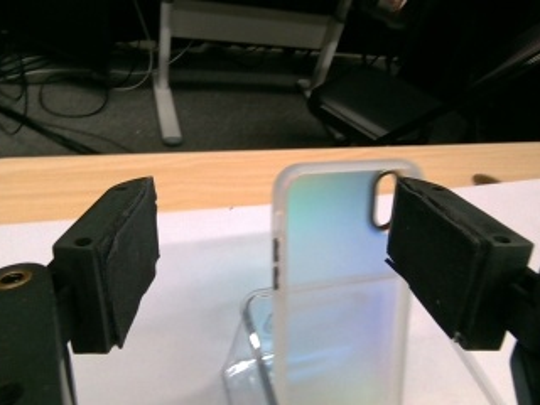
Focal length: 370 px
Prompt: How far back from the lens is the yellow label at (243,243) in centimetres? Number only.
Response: can't see any yellow label

Prompt: Tell me the distance from the viewpoint to the surface at (456,132). Use centimetres. Number only.
Response: 103.1

Prompt: Where in the image do you see any case, and how far from the camera (in centimetres)?
Response: (333,286), 17.9 cm

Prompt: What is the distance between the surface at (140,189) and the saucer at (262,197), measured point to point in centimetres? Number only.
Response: not in this picture

